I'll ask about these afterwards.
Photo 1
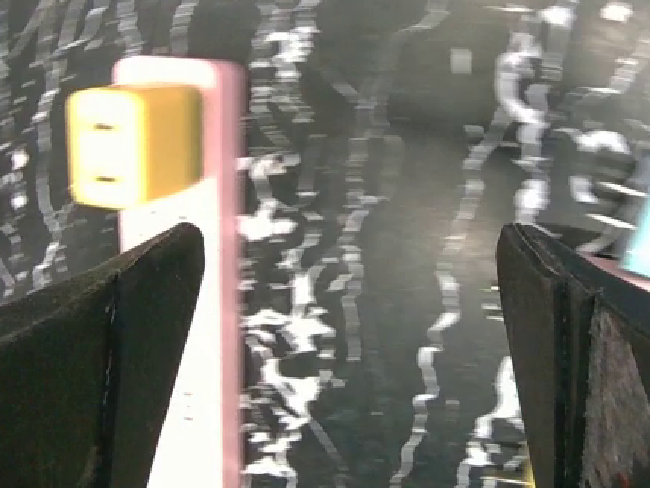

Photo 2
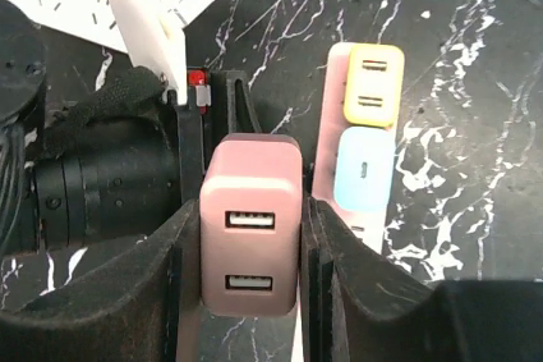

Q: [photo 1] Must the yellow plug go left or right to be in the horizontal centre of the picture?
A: Right.
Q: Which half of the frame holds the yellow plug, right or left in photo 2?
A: Right.
